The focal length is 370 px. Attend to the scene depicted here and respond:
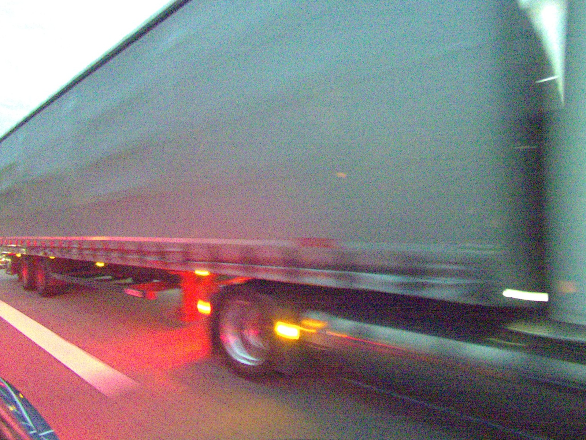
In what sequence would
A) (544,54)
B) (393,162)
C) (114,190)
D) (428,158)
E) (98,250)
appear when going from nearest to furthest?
(544,54) < (428,158) < (393,162) < (114,190) < (98,250)

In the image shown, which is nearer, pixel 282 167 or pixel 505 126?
pixel 505 126

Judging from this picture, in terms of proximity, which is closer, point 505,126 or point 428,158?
point 505,126

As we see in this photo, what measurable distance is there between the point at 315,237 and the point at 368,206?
50 cm

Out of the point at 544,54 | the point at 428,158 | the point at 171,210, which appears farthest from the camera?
the point at 171,210

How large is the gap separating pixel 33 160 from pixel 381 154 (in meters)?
8.35

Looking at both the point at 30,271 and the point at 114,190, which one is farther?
the point at 30,271

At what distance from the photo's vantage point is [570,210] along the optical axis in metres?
1.76

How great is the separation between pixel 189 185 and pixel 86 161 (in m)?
3.00

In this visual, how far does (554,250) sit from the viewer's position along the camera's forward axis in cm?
182

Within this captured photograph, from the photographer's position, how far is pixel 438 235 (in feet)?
7.28

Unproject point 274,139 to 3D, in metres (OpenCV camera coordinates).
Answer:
(-0.15, -0.67, 3.16)

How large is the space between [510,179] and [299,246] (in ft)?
5.19

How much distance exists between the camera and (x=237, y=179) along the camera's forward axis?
11.3 feet

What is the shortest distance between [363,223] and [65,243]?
5909 millimetres

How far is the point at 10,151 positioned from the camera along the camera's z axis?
379 inches

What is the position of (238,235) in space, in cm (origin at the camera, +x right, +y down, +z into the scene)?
(-47, 14, 326)

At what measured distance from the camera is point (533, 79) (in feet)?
5.95

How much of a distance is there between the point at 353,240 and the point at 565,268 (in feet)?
4.13

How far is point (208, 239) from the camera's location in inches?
141

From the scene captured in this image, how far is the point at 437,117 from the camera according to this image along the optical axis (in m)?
2.21

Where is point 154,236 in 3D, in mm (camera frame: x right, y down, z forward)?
(-1648, 189, 4418)

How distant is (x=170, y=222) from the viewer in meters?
4.31
